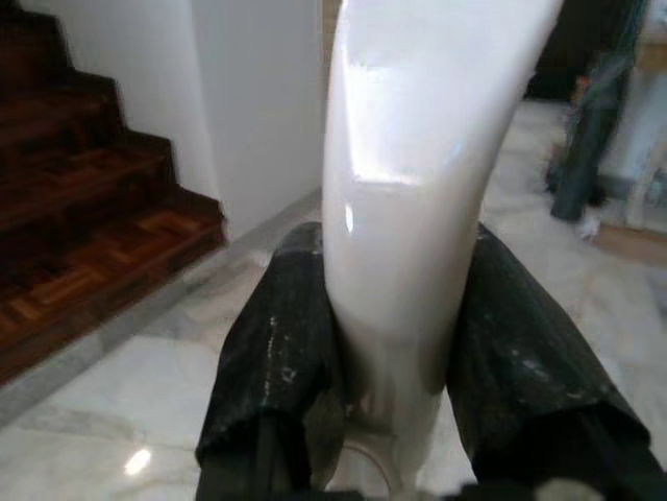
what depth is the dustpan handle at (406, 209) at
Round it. 5 cm.
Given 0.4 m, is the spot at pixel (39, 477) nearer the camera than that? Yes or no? No.
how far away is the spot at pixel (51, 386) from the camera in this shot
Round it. 98 cm.
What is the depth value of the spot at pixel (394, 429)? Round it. 7 cm.
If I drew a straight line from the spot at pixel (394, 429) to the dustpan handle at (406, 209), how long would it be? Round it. 4 cm.
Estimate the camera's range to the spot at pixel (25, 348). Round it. 91 cm.
